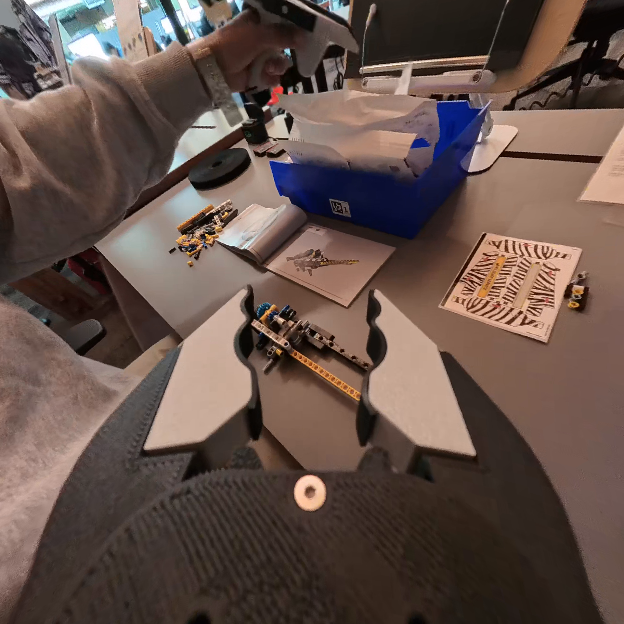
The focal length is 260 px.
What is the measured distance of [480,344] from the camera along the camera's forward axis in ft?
0.914

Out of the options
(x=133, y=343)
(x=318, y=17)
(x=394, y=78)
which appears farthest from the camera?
(x=133, y=343)

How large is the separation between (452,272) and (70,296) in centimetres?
221.3

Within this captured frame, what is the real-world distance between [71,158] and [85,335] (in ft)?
1.038

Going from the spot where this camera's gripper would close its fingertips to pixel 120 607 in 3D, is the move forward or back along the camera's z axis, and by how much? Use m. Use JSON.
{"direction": "back", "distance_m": 0.115}

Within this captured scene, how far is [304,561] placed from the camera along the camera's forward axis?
42mm

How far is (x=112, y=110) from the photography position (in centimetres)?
29.2

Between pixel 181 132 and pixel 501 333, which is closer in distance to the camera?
pixel 501 333

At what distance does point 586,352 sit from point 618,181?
0.950 ft

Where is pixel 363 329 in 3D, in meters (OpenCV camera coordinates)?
(0.064, 0.021, 0.329)

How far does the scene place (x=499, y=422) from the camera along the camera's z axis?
2.63 inches

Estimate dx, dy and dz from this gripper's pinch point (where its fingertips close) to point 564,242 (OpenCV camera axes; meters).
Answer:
(0.313, -0.071, 0.171)

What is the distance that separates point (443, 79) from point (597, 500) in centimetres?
49.7

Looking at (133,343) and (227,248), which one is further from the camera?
(133,343)

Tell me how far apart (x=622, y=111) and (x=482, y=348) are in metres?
0.536

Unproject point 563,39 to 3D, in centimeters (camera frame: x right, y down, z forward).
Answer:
(27.9, -30.3, 29.1)

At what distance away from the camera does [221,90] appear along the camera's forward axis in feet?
1.113

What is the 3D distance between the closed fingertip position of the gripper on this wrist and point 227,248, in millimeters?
423

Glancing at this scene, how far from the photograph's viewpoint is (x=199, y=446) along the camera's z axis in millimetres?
62

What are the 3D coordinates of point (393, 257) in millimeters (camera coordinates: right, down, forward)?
(120, -80, 387)

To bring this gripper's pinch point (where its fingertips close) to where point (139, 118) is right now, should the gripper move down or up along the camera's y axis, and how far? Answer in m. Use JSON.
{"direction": "up", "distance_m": 0.214}

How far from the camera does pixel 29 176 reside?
27.2cm

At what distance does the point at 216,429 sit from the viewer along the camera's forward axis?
65 mm

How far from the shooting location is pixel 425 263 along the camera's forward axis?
0.364 meters

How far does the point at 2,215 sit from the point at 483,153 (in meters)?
0.692

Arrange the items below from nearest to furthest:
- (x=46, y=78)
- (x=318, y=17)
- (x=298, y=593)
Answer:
1. (x=298, y=593)
2. (x=318, y=17)
3. (x=46, y=78)

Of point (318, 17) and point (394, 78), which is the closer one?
point (318, 17)
